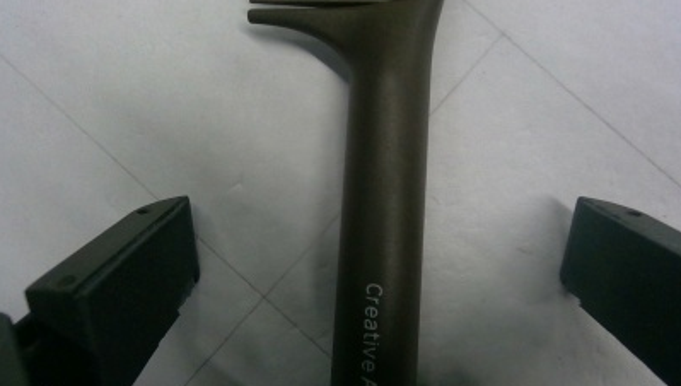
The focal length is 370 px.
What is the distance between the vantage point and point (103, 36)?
9.8cm

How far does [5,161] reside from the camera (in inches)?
3.85

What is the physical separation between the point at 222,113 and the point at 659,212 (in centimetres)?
11.6

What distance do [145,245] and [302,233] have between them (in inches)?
1.53

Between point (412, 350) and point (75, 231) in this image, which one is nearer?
point (412, 350)

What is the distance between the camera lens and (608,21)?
0.313ft

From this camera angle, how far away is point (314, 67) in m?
0.097

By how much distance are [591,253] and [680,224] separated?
0.042 metres

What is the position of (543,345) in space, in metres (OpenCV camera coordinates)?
(0.052, 0.039, 0.094)

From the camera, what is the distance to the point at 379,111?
0.263 ft

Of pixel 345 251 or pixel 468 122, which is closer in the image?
pixel 345 251

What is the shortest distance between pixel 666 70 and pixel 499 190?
0.176 ft

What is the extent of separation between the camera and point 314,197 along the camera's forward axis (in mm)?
96

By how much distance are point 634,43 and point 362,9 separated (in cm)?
7.2

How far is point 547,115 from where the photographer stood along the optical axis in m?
0.095

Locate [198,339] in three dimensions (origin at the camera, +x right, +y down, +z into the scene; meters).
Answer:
(-0.037, 0.038, 0.096)

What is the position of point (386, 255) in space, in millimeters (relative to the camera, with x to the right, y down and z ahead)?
(9, 13, 76)

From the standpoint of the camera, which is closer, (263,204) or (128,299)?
(128,299)

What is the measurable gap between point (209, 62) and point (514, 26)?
81mm

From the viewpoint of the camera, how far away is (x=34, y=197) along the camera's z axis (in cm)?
9.7

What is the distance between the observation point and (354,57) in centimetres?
8.5
